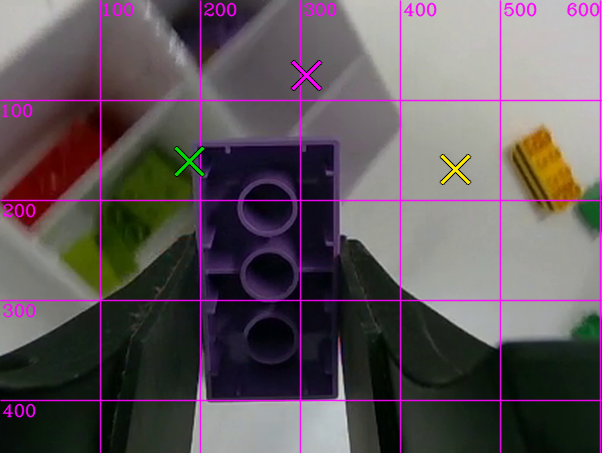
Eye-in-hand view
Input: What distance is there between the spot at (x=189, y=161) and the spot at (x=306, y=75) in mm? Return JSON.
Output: {"answer_mm": 96}
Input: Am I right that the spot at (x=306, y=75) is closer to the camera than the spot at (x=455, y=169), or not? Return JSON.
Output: {"answer": true}
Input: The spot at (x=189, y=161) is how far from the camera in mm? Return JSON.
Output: {"answer_mm": 324}
